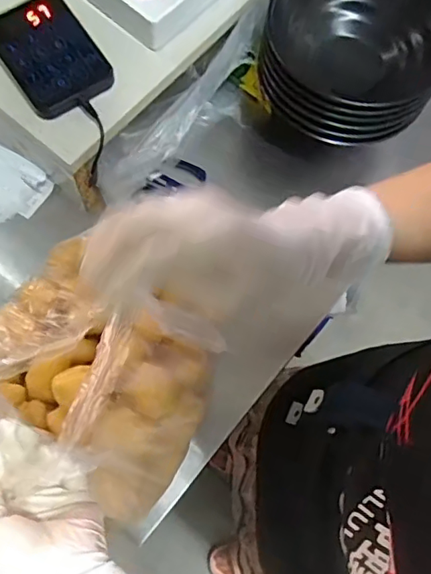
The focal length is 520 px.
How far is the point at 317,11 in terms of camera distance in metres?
0.58

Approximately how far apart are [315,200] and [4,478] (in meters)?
0.28

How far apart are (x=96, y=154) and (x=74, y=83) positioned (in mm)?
71

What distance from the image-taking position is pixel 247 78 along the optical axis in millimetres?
647

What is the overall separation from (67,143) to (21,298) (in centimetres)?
15.6

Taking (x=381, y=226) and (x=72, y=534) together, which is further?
(x=381, y=226)

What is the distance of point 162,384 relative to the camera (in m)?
0.43

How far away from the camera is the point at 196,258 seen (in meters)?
0.27

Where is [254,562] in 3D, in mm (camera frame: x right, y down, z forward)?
(61, 445, 839)

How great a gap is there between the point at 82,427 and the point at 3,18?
0.43 m

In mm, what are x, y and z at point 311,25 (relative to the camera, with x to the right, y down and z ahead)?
(104, -288, 580)

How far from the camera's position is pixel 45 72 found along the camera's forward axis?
0.51 m

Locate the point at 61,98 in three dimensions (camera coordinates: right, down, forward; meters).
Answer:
(-0.153, -0.186, 0.506)

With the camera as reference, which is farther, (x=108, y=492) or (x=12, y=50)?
(x=12, y=50)

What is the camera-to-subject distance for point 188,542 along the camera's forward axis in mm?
1247

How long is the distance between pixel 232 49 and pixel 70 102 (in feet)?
0.63

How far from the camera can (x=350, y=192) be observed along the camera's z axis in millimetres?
359

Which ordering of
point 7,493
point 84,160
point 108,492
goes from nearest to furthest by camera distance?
point 7,493 < point 108,492 < point 84,160

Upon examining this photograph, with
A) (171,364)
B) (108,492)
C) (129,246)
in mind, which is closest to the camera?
(129,246)

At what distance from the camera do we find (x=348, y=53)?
0.58m

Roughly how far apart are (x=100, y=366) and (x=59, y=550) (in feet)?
0.39

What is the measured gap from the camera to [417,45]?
56.1 centimetres

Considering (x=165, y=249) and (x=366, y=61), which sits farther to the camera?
(x=366, y=61)
